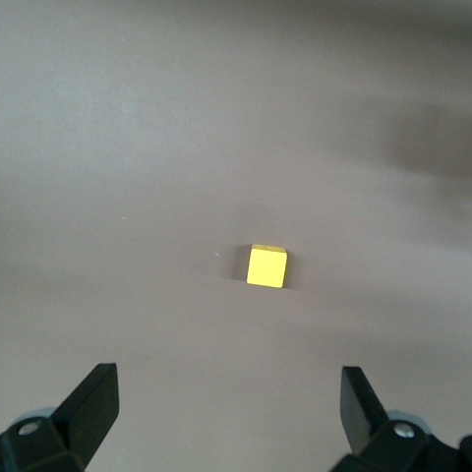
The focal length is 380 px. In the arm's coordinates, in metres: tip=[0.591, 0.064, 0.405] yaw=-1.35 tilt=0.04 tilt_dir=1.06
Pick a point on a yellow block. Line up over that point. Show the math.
Yellow block: at (267, 261)
Spot straight below the gripper: (254, 256)
Error right in the image ~ 0.018 m
Error up in the image ~ -0.006 m
Image right, in the arm's axes = (cos(yaw), sin(yaw)) = (cos(-1.35), sin(-1.35)) = (0.219, -0.976)
Image up, in the arm's axes = (-sin(yaw), cos(yaw)) = (0.976, 0.219)
Move = error right * image right + error up * image up = 0.018 * (0.219, -0.976) + (-0.006) * (0.976, 0.219) = (-0.002, -0.019) m
Goal = tip + move = (0.591, 0.064) + (-0.002, -0.019) = (0.589, 0.045) m
Length of the move = sqrt((-0.002)**2 + (-0.019)**2) = 0.019 m
Lined up before the move (within 0.02 m)? 0.019 < 0.02, so yes
